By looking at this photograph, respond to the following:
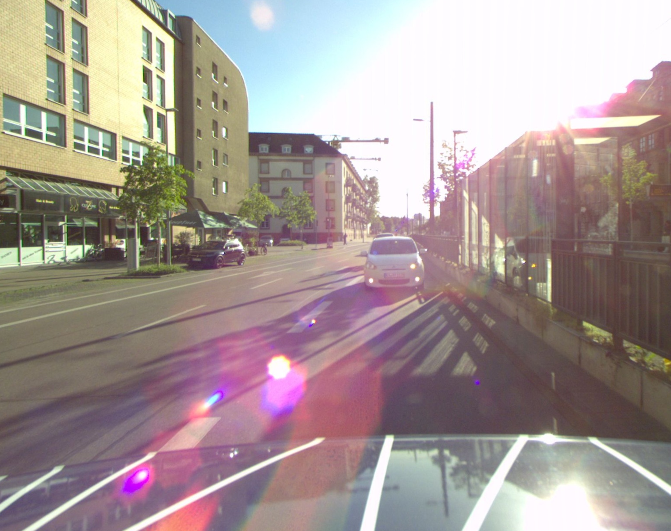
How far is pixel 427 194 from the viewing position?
1196 inches

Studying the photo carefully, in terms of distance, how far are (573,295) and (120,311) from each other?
34.1 feet

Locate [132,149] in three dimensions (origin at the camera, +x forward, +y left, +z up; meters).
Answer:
(28.44, 13.36, 7.91)

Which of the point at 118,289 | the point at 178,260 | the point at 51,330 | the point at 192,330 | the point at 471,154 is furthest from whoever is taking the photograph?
the point at 178,260

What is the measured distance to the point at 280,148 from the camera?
6988 cm

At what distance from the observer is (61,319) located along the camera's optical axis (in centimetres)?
1022

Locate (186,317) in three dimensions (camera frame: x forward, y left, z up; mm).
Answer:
(9400, 3184, -1118)

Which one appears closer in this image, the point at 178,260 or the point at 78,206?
the point at 78,206

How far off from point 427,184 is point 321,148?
1720 inches

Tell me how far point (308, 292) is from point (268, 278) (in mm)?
5332

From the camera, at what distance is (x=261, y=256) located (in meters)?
33.1

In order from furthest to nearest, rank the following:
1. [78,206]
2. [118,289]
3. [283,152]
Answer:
[283,152] > [78,206] > [118,289]

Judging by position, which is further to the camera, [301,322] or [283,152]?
[283,152]

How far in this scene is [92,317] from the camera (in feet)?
33.4

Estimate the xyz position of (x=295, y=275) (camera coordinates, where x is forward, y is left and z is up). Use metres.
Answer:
(17.62, 1.56, -0.43)

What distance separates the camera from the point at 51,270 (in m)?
21.3

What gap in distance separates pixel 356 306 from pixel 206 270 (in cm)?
1506

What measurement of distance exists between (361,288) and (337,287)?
3.38ft

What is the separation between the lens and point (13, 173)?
21204 millimetres

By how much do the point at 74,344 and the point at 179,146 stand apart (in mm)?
29560

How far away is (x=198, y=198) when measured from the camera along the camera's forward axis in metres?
36.3

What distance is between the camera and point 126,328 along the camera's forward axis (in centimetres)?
875

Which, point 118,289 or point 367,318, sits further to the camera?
point 118,289
